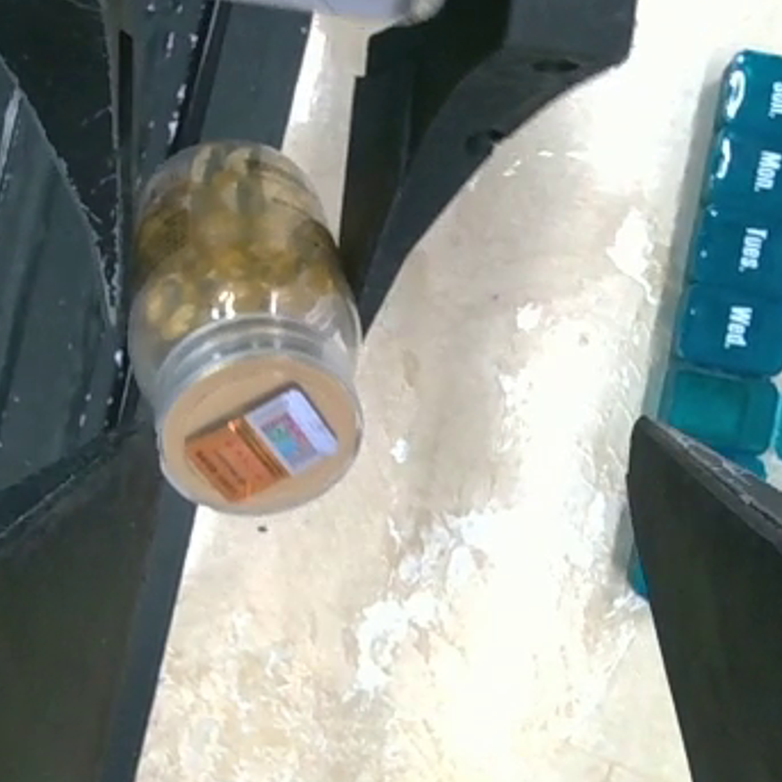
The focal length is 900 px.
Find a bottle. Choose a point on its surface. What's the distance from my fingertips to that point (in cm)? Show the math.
Where the fingertips would meet: pixel (392, 441), depth ≈ 14.9 cm
Bottle: pixel (242, 313), depth ≈ 17.4 cm
Ahead = object depth − fingertip depth = 17.4 − 14.9 = 2.5 cm
Right of the fingertips ≈ -2.9 cm
Down from the fingertips ≈ -2.2 cm
Total distance = √(ahead² + right² + down²) = √(2.5² + (-2.9)² + (-2.2)²) = 4.4 cm
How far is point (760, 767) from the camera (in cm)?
9.4
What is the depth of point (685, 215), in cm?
34.4
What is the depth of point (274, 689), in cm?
34.3
